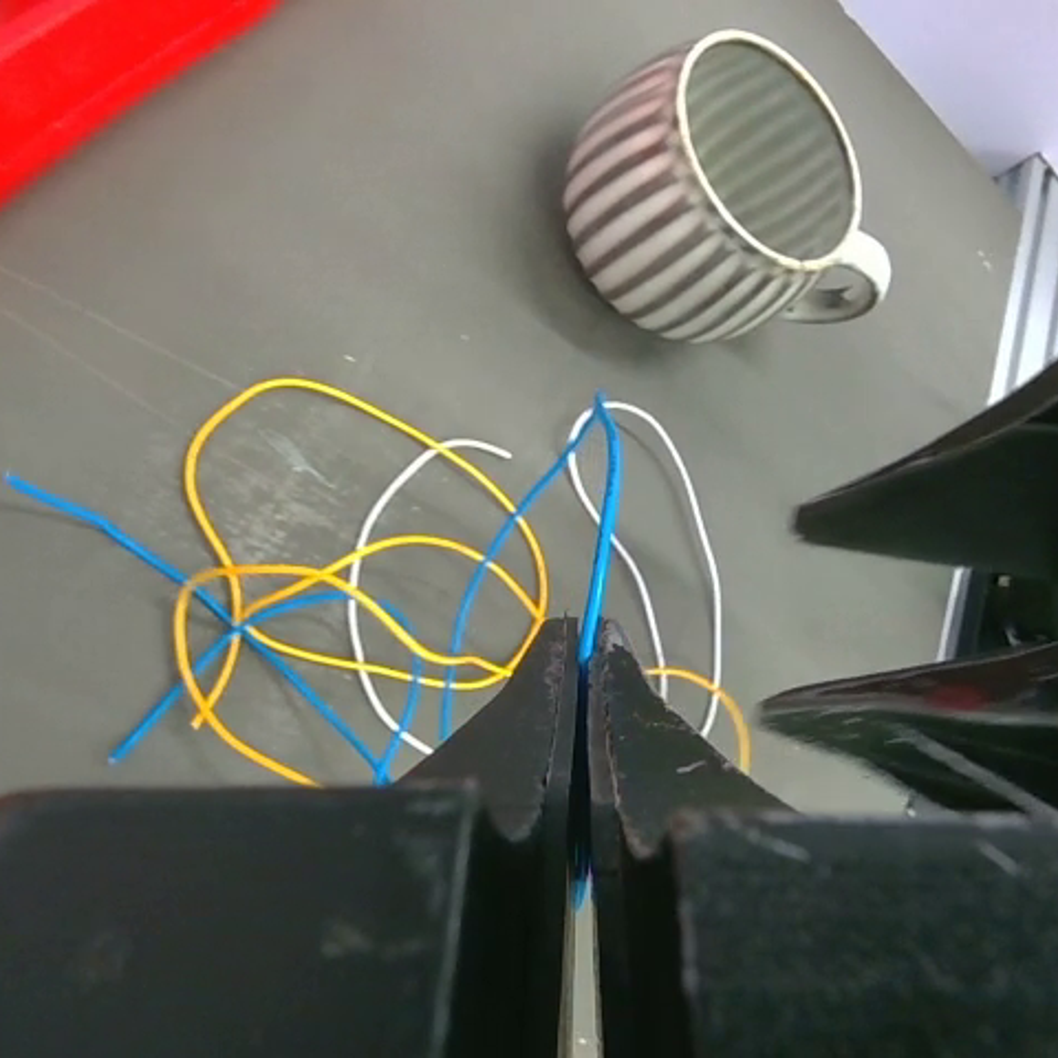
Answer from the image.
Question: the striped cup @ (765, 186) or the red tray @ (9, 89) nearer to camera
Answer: The closer one is the red tray.

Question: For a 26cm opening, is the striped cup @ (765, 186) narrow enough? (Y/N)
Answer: Y.

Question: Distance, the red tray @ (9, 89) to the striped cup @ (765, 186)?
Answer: Straight line: 24.3cm.

